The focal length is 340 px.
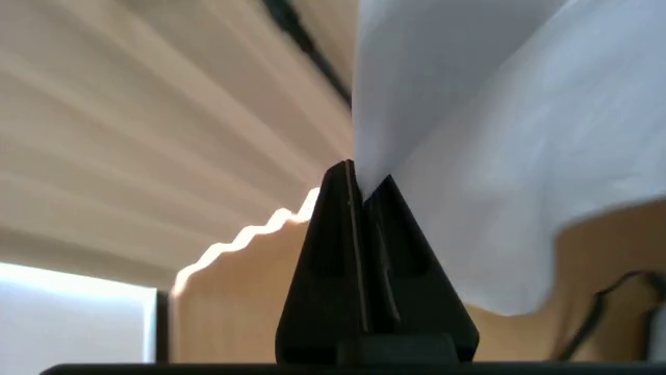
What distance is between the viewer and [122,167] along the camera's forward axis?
79.8cm

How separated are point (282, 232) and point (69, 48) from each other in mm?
835

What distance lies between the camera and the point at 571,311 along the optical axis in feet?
2.560

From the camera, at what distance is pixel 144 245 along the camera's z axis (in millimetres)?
1087

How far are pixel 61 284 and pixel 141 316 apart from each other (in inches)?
11.90

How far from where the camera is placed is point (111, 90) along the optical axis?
0.635 meters

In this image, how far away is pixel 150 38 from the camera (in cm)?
56.7

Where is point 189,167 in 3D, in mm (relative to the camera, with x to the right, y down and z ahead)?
(-357, -53, 850)

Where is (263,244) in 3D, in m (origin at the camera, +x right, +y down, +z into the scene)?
(-0.254, 0.212, 1.275)

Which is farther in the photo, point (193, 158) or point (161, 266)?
point (161, 266)

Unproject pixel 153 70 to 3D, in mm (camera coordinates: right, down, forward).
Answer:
(-329, -218, 619)

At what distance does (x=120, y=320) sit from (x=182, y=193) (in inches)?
26.69

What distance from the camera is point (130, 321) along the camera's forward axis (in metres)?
1.263

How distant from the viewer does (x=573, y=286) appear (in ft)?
2.559

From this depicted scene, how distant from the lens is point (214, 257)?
126.7 cm

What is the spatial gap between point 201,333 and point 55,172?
2.777 feet

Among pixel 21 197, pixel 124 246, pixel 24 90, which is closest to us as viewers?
pixel 24 90

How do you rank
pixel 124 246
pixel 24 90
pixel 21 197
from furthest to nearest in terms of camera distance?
pixel 124 246 > pixel 21 197 > pixel 24 90

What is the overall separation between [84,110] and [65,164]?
17.8 centimetres

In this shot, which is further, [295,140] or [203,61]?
[295,140]

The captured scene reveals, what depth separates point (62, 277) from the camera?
3.629 ft

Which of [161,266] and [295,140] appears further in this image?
[161,266]

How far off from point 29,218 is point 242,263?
2.233 ft
